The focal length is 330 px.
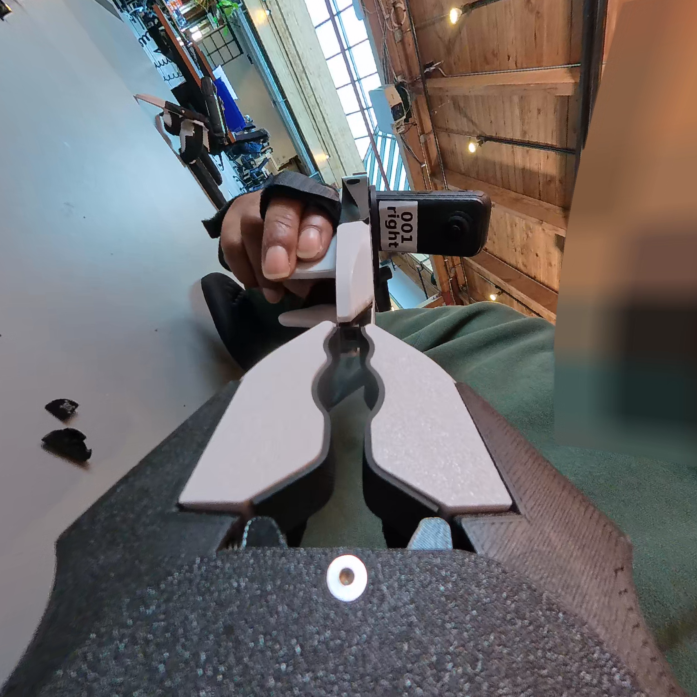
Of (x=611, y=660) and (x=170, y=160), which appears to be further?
(x=170, y=160)

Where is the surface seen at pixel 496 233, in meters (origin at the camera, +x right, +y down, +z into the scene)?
(2.121, -1.633, 4.689)

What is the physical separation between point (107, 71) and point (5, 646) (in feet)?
1.919

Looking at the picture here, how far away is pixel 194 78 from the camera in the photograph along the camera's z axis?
7.215 ft

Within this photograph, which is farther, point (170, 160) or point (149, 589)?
point (170, 160)

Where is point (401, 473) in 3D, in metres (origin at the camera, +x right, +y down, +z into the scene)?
(0.011, 0.026, 0.068)

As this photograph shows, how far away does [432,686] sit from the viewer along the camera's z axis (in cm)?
3.9

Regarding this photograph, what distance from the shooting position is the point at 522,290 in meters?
4.473

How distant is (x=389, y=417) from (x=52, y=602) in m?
0.067

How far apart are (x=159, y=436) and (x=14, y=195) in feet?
0.442

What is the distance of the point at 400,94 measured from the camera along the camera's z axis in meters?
4.087

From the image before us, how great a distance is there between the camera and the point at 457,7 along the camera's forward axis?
3.430 meters

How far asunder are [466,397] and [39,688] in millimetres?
90

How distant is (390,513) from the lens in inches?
2.81

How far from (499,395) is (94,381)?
10.36 inches

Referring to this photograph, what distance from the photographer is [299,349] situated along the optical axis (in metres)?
0.107

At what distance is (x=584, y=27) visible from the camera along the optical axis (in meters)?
2.056

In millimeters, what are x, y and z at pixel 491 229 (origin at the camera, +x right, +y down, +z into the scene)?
(2048, -1695, 4682)

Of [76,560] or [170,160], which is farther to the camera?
[170,160]

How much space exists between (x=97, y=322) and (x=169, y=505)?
14.6cm

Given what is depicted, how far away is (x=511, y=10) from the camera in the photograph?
2.916m
